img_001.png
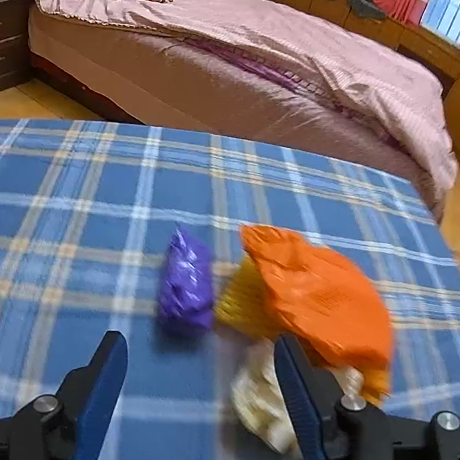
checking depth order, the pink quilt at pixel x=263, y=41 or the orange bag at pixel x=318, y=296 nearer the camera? The orange bag.
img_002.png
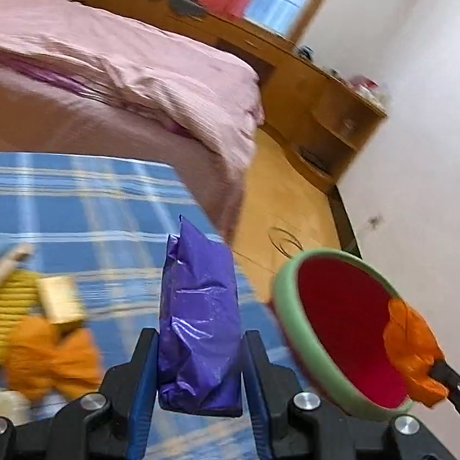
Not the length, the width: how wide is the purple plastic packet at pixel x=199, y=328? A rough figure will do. 3 cm.
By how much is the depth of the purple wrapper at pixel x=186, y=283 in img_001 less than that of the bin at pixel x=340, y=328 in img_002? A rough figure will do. 30 cm.
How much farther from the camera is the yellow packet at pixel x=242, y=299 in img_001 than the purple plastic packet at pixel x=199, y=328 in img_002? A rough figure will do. 10 cm.
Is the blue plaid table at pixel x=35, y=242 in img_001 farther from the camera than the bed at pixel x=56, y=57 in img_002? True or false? False.
